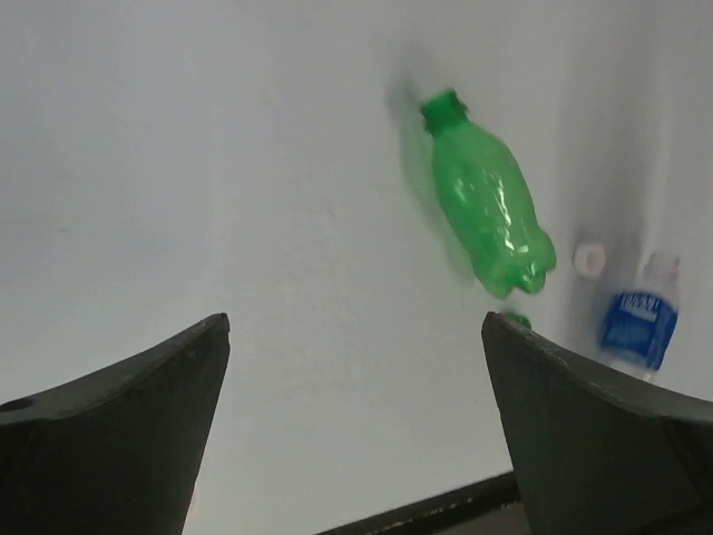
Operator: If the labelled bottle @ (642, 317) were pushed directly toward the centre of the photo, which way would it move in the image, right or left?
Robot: Left.
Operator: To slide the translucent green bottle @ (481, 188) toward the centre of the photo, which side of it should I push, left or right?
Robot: Right.
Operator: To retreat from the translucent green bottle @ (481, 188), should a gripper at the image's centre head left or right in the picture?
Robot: Left.
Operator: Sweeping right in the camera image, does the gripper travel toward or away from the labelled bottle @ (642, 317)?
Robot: Toward.
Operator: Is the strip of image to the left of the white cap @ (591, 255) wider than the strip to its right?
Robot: Yes.
